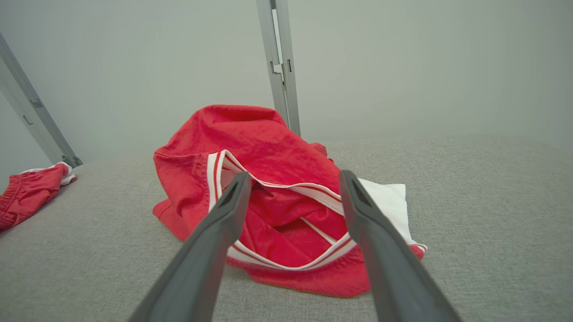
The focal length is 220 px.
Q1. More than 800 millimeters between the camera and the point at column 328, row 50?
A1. No

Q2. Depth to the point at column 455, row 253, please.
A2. Somewhere near 201 millimeters.

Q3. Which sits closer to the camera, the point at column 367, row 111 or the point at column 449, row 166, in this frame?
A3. Looks like the point at column 449, row 166.

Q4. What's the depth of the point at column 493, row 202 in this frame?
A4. Somewhere near 248 millimeters.

